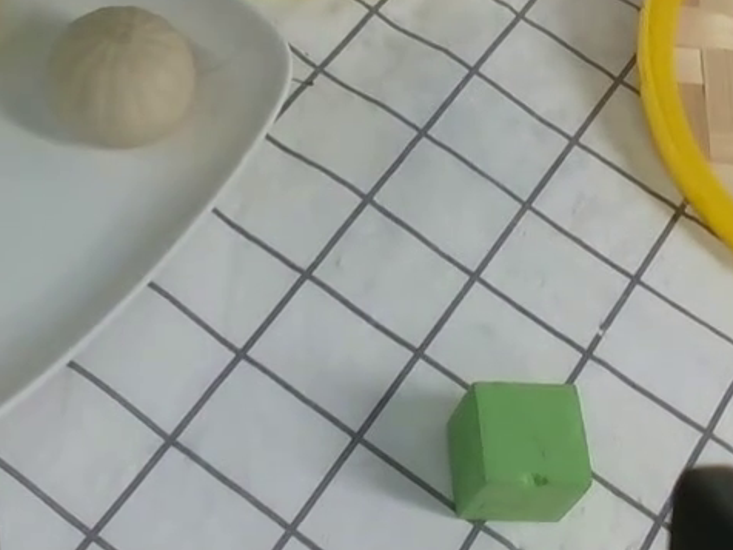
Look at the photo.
> Which one is closer up, the surface at 179,296 or the surface at 702,82?
The surface at 179,296
> What distance separates the surface at 445,539 from the camera in m?
0.448 m
> How much distance separates the camera from the surface at 555,63 in m?
0.561 m
> distance from the surface at 261,70 to the surface at 445,539 in m?
0.178 m
